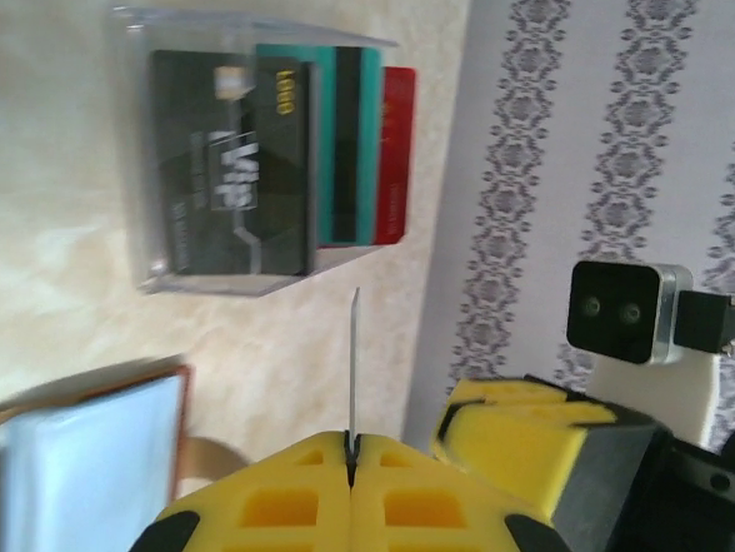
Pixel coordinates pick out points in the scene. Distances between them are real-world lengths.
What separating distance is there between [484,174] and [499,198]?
0.124 feet

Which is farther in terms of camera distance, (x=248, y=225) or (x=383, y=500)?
(x=248, y=225)

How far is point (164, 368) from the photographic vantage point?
220mm

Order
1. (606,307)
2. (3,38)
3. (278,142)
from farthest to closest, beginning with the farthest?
(606,307) → (278,142) → (3,38)

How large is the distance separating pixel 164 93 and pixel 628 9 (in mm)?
612

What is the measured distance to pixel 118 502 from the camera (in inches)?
7.75

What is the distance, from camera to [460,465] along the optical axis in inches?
6.20

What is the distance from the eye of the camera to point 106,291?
0.600ft

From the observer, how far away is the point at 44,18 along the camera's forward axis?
5.70 inches

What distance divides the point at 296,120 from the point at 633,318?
0.515 feet

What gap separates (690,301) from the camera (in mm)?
194

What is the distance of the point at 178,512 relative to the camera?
0.061 metres

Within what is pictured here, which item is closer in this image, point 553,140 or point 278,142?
point 278,142

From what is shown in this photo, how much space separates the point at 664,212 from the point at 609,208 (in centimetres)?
5.9

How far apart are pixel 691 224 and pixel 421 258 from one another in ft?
1.027

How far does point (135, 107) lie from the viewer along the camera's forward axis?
18.1 cm

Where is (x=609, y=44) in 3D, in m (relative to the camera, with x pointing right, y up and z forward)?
(0.290, 0.278, 0.599)

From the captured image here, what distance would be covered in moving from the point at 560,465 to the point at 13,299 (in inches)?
6.99

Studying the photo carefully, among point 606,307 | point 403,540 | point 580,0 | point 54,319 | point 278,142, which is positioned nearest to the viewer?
point 403,540

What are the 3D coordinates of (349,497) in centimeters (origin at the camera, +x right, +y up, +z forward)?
(-0.3, -3.0, 6.7)

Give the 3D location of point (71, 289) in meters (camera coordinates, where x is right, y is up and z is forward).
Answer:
(-0.105, -0.005, 0.169)

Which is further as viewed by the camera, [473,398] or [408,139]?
[408,139]

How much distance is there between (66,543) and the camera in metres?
0.176
